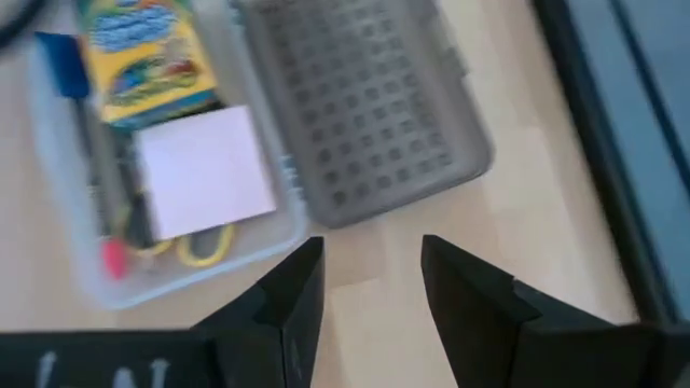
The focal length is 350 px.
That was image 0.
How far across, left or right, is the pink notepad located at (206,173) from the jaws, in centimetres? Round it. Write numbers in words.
Left ten centimetres
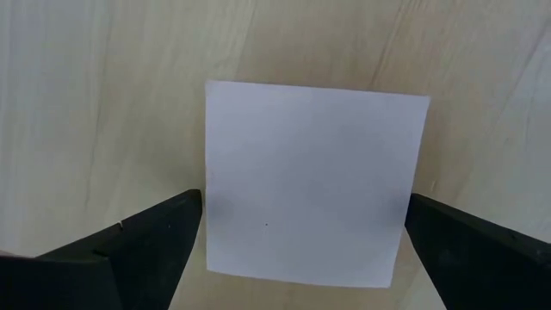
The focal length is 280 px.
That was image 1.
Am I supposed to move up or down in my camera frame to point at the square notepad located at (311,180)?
Up
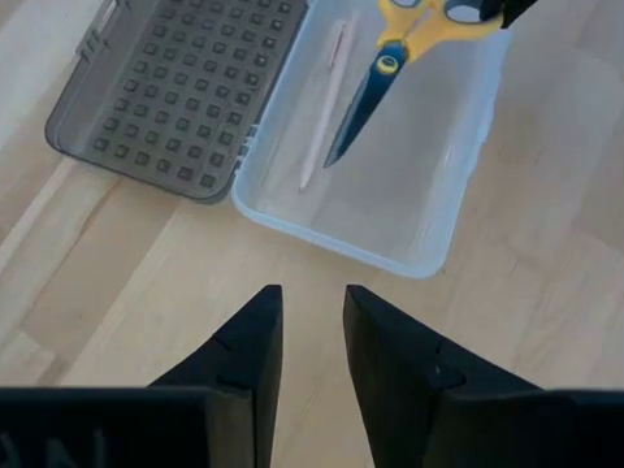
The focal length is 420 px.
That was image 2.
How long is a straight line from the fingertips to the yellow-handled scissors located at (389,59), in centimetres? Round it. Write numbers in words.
Eighteen centimetres
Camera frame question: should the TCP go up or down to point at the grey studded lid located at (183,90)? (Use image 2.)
Up
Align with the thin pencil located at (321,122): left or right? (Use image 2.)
Right
